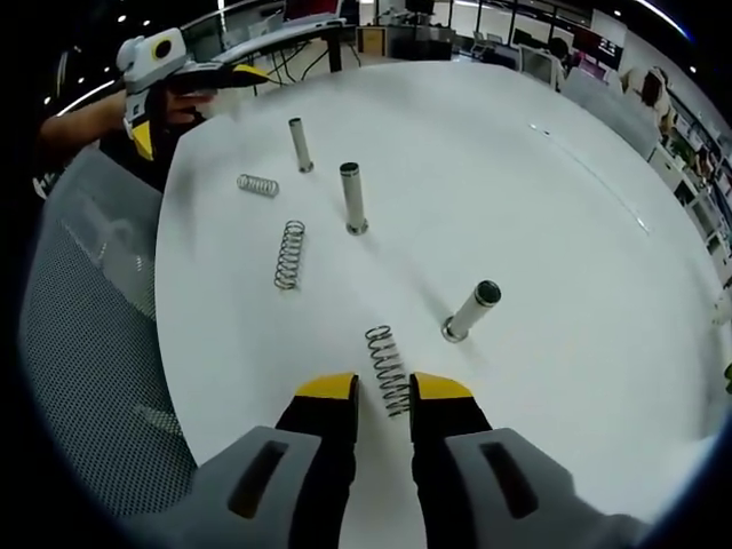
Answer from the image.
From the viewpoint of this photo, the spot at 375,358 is 14 cm away.
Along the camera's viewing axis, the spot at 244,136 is 29 cm out.
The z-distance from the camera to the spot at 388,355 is 14 cm.
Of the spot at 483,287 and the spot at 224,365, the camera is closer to the spot at 483,287.
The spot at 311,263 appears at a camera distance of 17 cm.
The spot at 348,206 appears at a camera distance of 16 cm.
